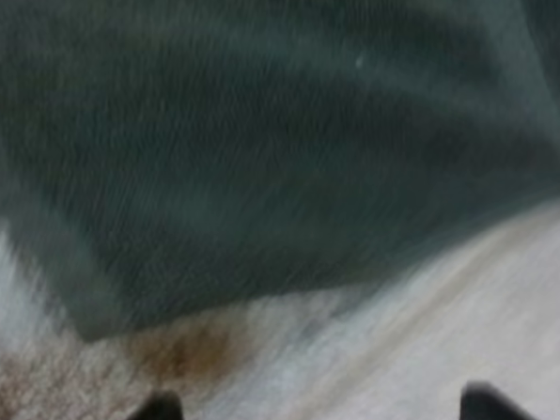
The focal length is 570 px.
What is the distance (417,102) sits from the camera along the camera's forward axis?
0.248 metres

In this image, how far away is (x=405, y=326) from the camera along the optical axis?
9.11 inches

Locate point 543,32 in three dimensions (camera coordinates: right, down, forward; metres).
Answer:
(0.133, -0.089, 0.289)

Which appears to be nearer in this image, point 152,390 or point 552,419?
point 152,390

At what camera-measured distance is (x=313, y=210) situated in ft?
0.722

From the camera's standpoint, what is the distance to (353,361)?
0.218 m

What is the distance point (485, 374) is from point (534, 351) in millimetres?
33

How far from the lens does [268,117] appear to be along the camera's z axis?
0.215 metres

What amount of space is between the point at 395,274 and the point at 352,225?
1.12 inches

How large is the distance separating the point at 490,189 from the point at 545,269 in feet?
0.164

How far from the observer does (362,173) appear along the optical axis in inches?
9.13

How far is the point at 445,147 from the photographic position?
254mm

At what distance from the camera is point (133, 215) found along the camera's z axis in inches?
7.46

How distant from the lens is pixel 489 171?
0.265 m

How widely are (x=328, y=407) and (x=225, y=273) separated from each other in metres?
0.063

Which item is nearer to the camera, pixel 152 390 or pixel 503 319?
pixel 152 390

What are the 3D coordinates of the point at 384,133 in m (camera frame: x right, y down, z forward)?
(0.044, -0.032, 0.239)

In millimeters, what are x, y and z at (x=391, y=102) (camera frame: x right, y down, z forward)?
(47, -45, 242)
